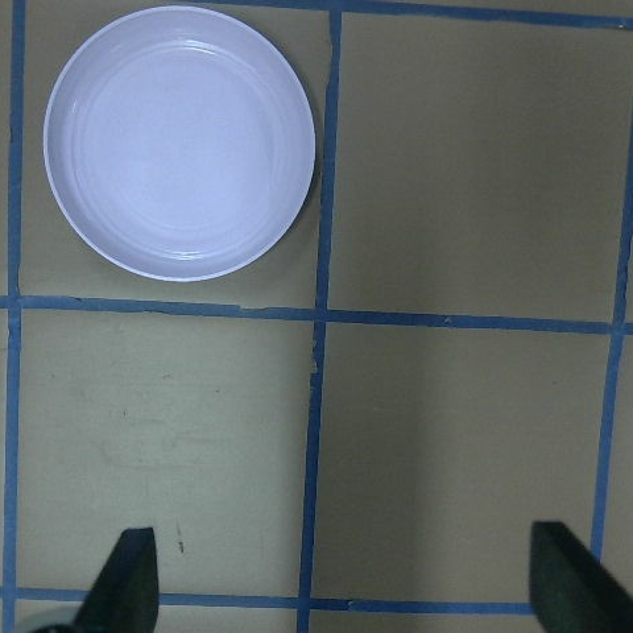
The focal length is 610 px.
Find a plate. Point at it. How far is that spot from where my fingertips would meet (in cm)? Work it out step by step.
Where the fingertips would meet: pixel (339, 538), depth ≈ 16.0 cm
Plate: pixel (178, 132), depth ≈ 47.1 cm
Ahead = object depth − fingertip depth = 47.1 − 16.0 = 31.1 cm
Right of the fingertips ≈ -10.0 cm
Down from the fingertips ≈ -20.1 cm
Total distance = √(ahead² + right² + down²) = √(31.1² + (-10.0)² + (-20.1)²) = 38.4 cm
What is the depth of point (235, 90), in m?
0.467
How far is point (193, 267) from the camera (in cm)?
46.9
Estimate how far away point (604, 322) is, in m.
0.498
